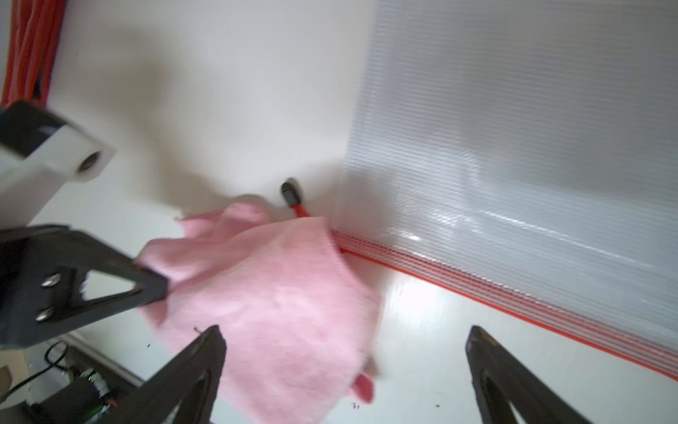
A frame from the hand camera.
1. Work out how far the document bag @ 513,165 is from the camera's viewpoint. Answer in a sentence.
I'd say 149 mm.
2. How far from the point at 248,367 is the document bag @ 513,165? Tell me briefly.
Best guess: 237 mm.
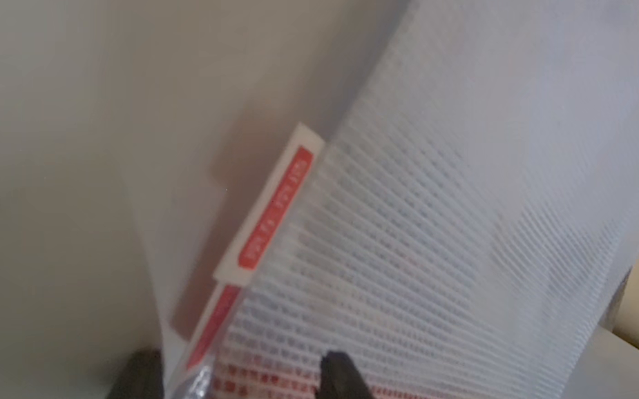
3. Work out how far the point at 324,286 is from the camera's viewpoint. Answer in a sentence.
I'd say 122 mm.
4. How far from the point at 128,232 is the point at 582,114? Tell me briefly.
Best guess: 170 mm.
